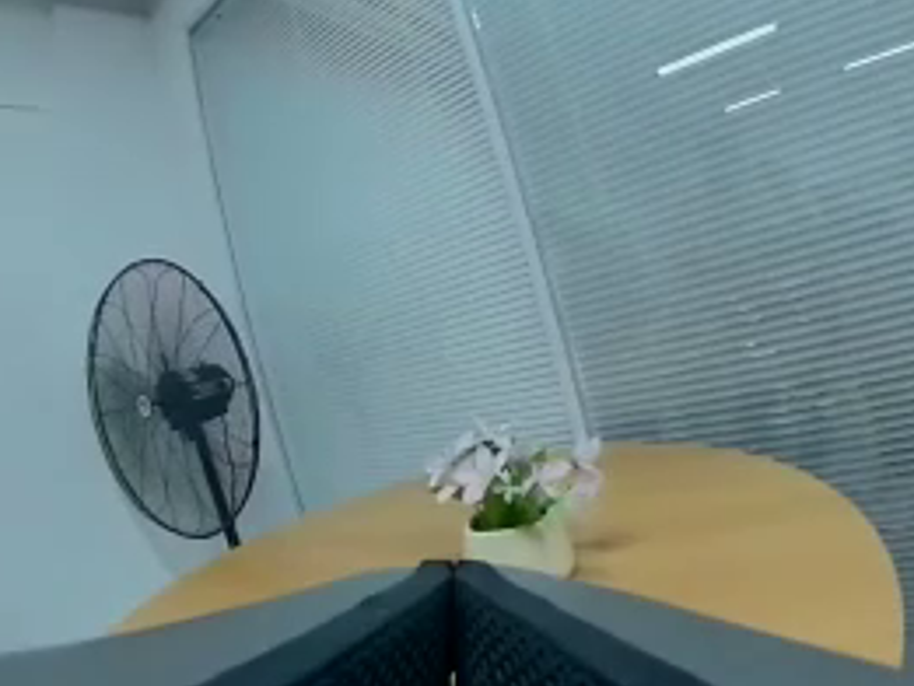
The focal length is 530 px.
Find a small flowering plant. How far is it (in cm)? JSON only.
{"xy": [488, 470], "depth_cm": 57.5}
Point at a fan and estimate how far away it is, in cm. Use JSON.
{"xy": [169, 372], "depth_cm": 133.4}
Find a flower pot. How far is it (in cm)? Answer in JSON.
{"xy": [541, 547], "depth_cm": 53.6}
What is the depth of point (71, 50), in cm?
159.5
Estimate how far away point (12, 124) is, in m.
1.402
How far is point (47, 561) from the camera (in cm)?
119.6
